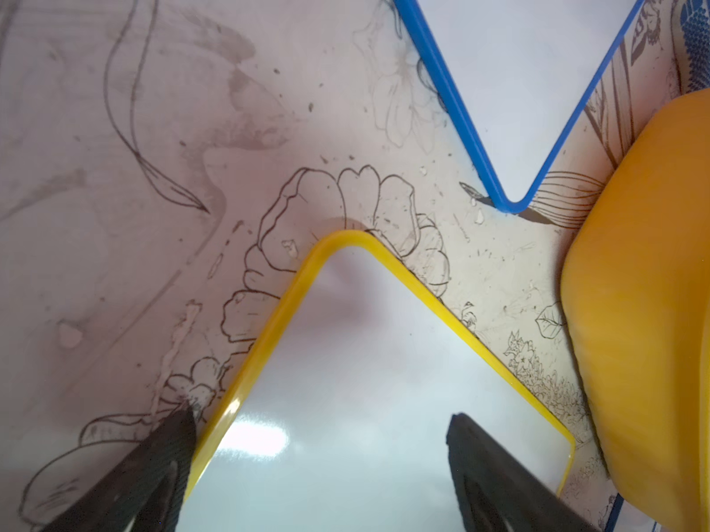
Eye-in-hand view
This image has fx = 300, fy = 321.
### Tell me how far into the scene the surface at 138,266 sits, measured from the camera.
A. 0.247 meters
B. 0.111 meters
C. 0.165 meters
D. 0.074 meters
D

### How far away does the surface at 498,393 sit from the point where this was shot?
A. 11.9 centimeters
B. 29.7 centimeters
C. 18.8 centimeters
C

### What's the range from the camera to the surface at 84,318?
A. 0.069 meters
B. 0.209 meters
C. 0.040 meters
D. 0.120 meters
A

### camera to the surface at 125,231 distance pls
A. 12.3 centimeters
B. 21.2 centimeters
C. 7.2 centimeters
C

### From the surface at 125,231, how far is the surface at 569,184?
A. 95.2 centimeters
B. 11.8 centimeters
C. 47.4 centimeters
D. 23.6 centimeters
D

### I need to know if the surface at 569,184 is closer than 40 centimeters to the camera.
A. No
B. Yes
B

